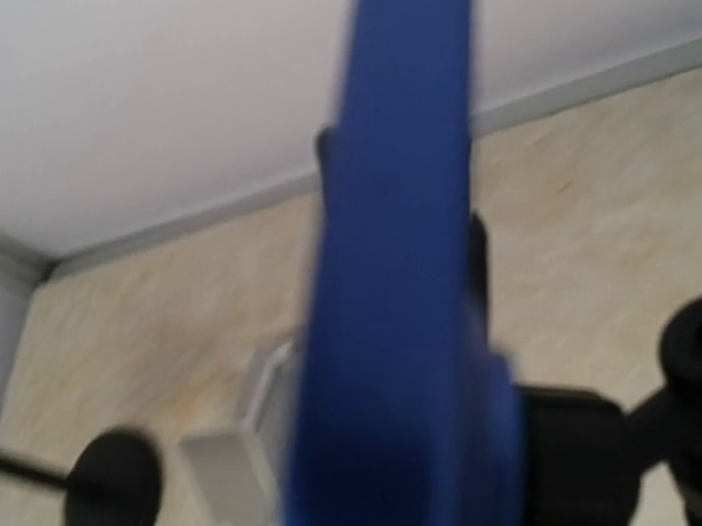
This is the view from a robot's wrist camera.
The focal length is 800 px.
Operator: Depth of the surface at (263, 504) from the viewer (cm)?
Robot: 45.7 cm.
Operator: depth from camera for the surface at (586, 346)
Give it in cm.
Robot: 40.8 cm.
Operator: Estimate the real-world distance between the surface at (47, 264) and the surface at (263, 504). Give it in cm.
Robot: 53.5 cm.
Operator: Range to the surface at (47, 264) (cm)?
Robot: 88.2 cm.
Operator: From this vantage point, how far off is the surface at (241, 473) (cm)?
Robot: 45.9 cm.
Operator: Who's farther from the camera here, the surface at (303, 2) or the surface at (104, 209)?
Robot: The surface at (104, 209).
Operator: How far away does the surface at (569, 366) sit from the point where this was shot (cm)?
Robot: 41.0 cm.
